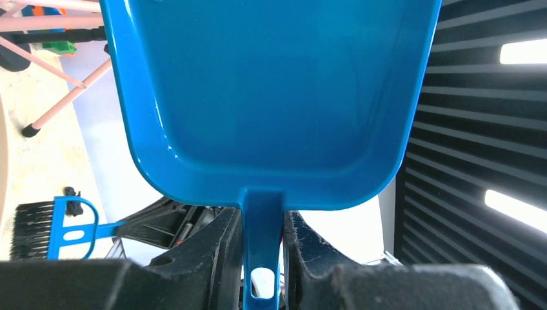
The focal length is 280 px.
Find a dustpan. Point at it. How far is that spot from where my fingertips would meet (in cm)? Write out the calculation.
Where the fingertips would meet: pixel (262, 203), depth: about 14.8 cm
Dustpan: pixel (268, 86), depth: about 12.4 cm
Ahead = object depth - fingertip depth = 12.4 - 14.8 = -2.4 cm
Right of the fingertips: about 0.4 cm
Down from the fingertips: about -5.6 cm
Straight-line distance = sqrt(ahead^2 + right^2 + down^2) = sqrt((-2.4)^2 + 0.4^2 + (-5.6)^2) = 6.1 cm
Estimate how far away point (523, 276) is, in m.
1.896
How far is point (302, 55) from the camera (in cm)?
11.9
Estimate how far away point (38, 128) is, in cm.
52.9
